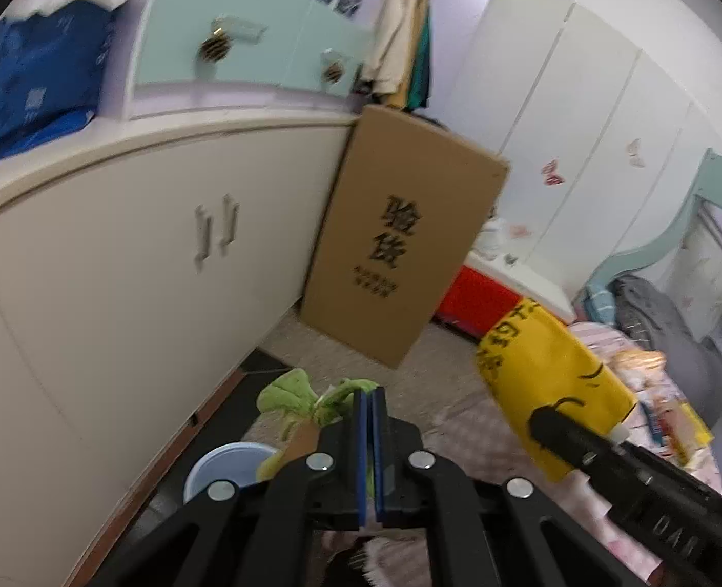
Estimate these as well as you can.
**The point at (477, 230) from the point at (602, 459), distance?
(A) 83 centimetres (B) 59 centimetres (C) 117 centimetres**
A

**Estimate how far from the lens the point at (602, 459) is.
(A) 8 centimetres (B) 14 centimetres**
A

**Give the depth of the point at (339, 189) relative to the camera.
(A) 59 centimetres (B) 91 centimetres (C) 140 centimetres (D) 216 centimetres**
B

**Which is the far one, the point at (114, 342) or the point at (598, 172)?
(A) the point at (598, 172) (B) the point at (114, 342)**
A

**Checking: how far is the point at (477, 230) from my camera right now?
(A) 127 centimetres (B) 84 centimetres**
B

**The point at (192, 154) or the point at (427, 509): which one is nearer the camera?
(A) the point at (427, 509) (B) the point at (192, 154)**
A

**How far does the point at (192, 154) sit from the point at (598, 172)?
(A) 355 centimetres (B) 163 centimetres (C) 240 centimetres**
B

